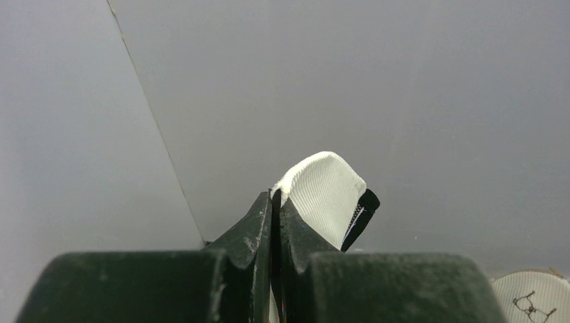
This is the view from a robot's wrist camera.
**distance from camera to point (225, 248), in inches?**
The depth is 3.1 inches.

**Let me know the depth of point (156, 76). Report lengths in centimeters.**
Roughly 41.8 centimeters.

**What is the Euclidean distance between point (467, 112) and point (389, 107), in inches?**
Roughly 4.1 inches.

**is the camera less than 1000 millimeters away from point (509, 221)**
yes

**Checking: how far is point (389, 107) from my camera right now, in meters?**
Estimated at 0.403 meters.

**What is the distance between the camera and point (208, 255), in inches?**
Approximately 1.3 inches.

